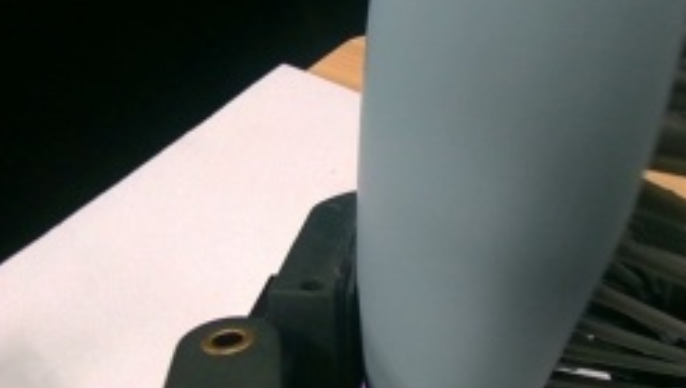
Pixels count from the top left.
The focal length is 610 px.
1. I need to know which is nearer the camera, pixel x=132, y=288 or the hairbrush near x=500, y=171. Use a full sentence.
When pixel x=132, y=288 and the hairbrush near x=500, y=171 are compared by distance to the camera, the closer is the hairbrush near x=500, y=171.
2. depth of pixel x=90, y=358
Use a full sentence.
From where the picture was taken, pixel x=90, y=358 is about 41.1 centimetres away.
3. So how far away from us is pixel x=54, y=171 in this picture? Tell me briefly.
The z-distance from the camera to pixel x=54, y=171 is 114.2 centimetres.
4. depth of pixel x=291, y=34
Use a full sentence.
Seen from the camera, pixel x=291, y=34 lies at a depth of 143.8 centimetres.
5. Who is nearer to the camera, pixel x=238, y=146 or pixel x=288, y=32? Use a full sentence.
Comparing how far pixel x=238, y=146 and pixel x=288, y=32 are from the camera, the nearer is pixel x=238, y=146.
6. distance from camera to pixel x=324, y=194? Tell me briefly.
The distance from the camera to pixel x=324, y=194 is 46.1 centimetres.
